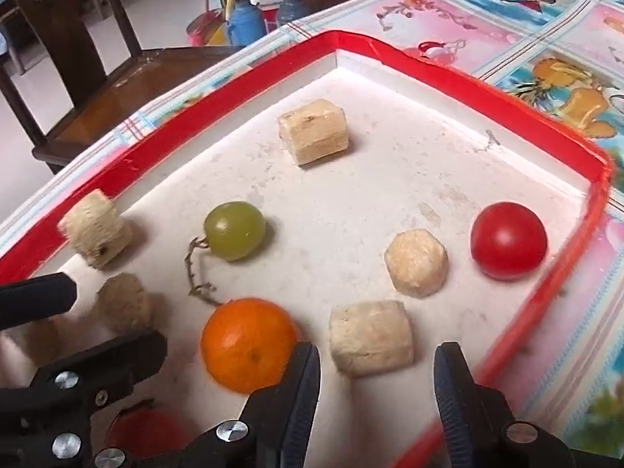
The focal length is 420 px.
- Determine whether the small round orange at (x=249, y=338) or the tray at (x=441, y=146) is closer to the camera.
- The small round orange is the nearer one.
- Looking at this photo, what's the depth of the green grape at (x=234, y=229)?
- Estimated at 16.7 centimeters.
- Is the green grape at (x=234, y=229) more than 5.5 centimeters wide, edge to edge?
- no
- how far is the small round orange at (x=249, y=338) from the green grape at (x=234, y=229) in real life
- roughly 5.7 centimeters
